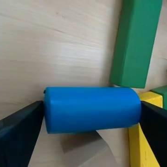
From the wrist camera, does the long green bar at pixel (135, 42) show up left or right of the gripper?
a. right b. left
a
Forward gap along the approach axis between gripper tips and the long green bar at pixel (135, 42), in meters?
0.011 m.
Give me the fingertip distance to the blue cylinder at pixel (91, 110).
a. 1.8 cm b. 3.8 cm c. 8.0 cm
a
